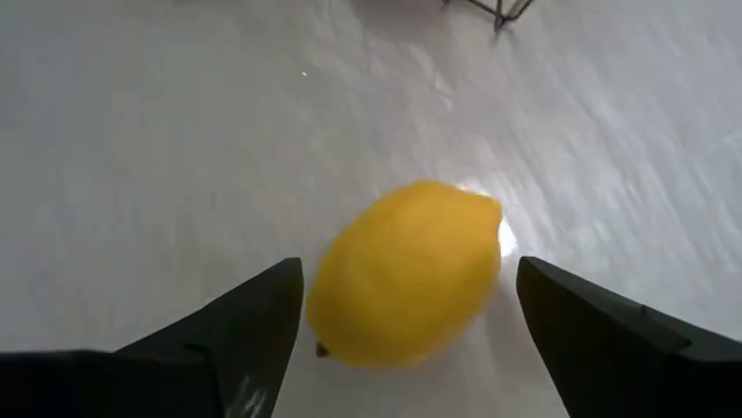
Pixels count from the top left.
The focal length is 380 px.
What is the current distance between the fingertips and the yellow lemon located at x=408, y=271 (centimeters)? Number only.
1.4
